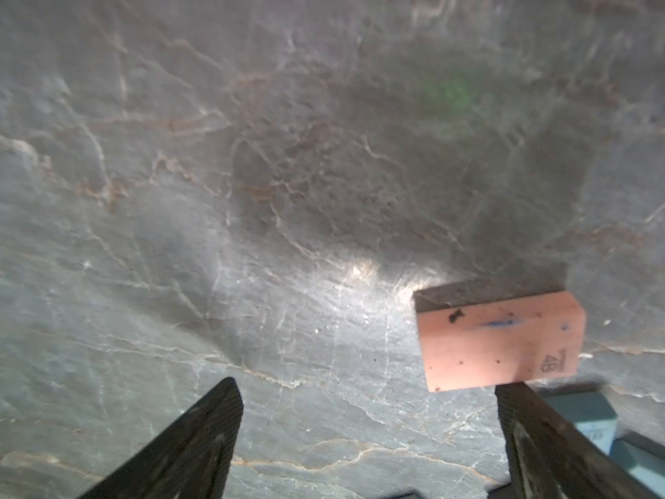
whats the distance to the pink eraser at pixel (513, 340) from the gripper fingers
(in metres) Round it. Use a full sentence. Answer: The gap between the jaw tips and the pink eraser at pixel (513, 340) is about 0.05 m.
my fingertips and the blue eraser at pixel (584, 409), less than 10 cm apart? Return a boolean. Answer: True
